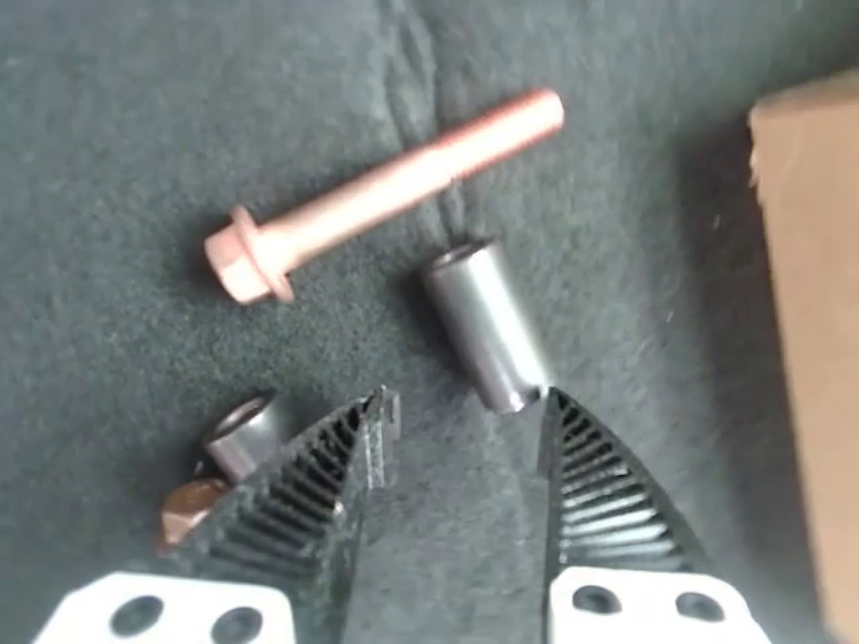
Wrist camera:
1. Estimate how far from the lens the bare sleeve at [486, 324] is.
4.8 inches
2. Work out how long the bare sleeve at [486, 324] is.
1.4 inches
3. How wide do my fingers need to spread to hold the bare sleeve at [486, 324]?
0.7 inches
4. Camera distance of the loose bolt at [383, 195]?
4.5 inches
